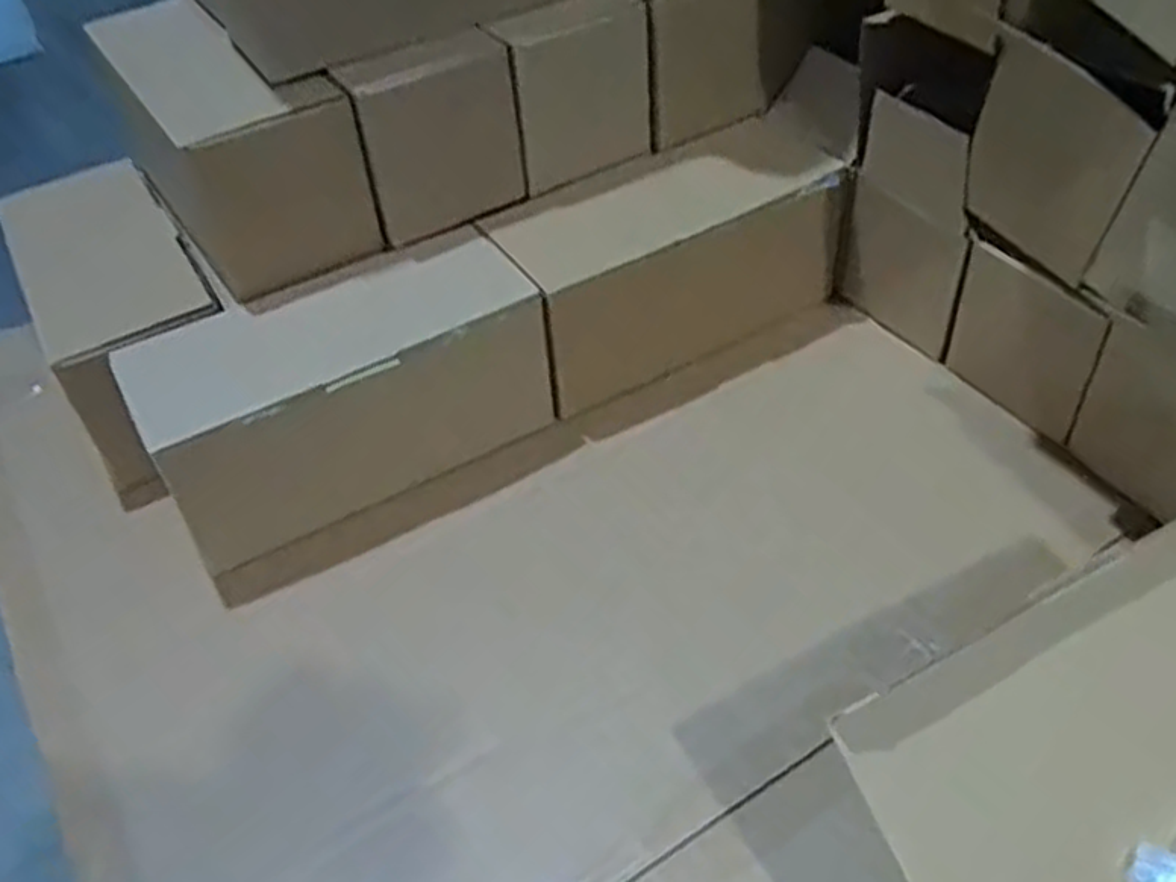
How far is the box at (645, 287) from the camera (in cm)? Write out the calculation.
Endpoints: (543, 297), (845, 167)
Physical size ≈ 21.4 cm
Size in the image = √((845 - 543)² + (297 - 167)²) = 329 px
Focal length ≈ 1000 px
Depth = focal length × physical size / size in the image = 1000 × 21.4 / 329 = 65.0 cm
